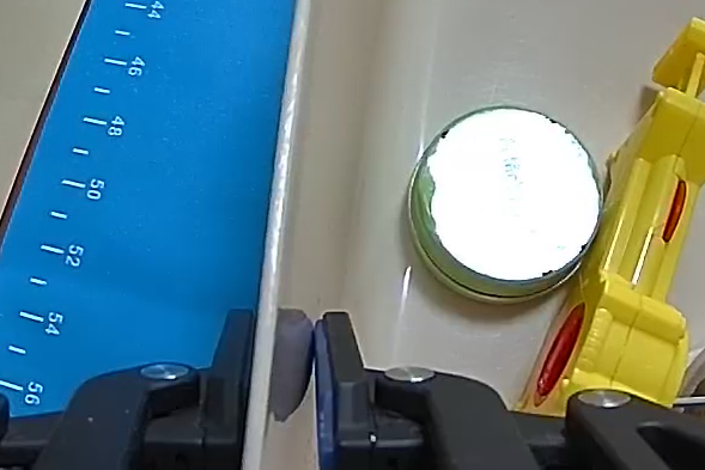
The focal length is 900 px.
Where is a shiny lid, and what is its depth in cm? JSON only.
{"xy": [506, 218], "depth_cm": 21.1}
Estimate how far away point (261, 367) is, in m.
0.105
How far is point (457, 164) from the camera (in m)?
0.217
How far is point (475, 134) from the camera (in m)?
0.220
